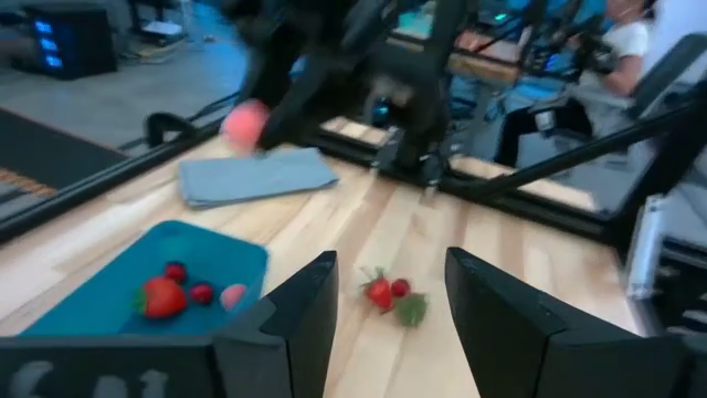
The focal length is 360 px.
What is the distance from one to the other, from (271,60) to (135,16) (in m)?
4.747

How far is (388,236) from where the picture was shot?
521 mm

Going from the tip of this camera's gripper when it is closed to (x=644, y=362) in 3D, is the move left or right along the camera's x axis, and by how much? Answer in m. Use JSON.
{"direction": "right", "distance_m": 0.022}

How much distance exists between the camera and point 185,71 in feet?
11.148

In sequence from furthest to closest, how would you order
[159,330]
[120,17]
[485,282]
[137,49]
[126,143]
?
[137,49] > [120,17] > [126,143] > [159,330] > [485,282]

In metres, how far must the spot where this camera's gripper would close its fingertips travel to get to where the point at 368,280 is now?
0.343

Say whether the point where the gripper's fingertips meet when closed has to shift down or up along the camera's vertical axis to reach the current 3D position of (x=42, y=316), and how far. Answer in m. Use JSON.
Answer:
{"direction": "down", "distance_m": 0.067}

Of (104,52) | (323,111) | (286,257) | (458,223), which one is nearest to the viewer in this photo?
(323,111)

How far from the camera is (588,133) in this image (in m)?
2.077

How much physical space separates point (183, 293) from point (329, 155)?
38.8 cm

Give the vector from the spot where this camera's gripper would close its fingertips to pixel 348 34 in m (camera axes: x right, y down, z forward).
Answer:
(-0.016, -0.128, 0.123)

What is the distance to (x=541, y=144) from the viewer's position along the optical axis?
227.7 cm

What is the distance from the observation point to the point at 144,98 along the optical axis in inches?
109.04

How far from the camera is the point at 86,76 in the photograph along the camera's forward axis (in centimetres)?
293.6

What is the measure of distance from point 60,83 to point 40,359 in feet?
12.044

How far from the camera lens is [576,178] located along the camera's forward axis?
2253 millimetres

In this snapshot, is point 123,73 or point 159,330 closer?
point 159,330

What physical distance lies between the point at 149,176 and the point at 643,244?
0.743 m

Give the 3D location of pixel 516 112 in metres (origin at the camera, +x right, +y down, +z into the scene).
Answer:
(1.029, -0.582, 2.301)

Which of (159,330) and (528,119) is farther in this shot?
(528,119)

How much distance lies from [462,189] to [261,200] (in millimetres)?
344

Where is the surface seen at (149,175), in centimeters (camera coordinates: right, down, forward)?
(-32.1, -4.2, 55.0)

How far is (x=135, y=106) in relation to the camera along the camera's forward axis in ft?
8.647

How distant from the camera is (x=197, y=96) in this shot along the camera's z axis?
9.676 feet

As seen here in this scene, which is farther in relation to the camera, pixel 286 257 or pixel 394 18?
pixel 286 257

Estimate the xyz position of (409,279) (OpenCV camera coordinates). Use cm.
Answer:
(6.6, 9.8, 45.7)

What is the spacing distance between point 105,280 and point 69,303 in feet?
0.111
